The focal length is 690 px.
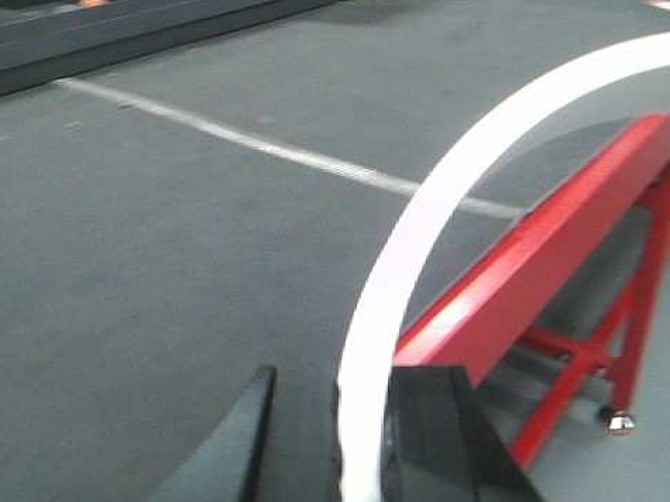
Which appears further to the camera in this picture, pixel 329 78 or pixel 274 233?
pixel 329 78

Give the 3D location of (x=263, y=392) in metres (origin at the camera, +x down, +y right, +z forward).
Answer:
(0.022, -0.011, 0.110)

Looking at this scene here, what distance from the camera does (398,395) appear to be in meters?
0.11

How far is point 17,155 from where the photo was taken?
2.932 ft

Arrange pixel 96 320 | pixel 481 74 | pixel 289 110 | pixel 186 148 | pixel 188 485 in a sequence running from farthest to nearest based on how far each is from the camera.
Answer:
pixel 481 74
pixel 289 110
pixel 186 148
pixel 96 320
pixel 188 485

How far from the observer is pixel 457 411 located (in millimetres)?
104

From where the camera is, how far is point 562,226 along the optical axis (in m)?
0.69

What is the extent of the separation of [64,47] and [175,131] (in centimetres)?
36.8

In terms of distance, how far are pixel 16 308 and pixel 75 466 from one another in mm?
204

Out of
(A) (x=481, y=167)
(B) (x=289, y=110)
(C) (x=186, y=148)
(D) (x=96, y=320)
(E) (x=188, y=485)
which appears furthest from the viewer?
(B) (x=289, y=110)

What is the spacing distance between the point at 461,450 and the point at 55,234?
2.255ft

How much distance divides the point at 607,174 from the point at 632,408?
1.40m

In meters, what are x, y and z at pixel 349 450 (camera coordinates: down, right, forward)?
(0.029, 0.002, 0.105)

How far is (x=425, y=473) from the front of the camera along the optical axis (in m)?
0.09

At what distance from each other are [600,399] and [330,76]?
137.6 centimetres

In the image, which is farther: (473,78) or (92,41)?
(92,41)

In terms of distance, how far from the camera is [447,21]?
1257 millimetres

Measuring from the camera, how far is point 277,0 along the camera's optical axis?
1.44 metres

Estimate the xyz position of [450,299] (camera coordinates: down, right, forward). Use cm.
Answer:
(3.9, 9.3, 56.5)

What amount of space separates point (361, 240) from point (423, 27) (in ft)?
2.25

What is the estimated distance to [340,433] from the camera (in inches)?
4.18

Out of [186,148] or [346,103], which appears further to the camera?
[346,103]

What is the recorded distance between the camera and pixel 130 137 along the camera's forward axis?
0.94 metres
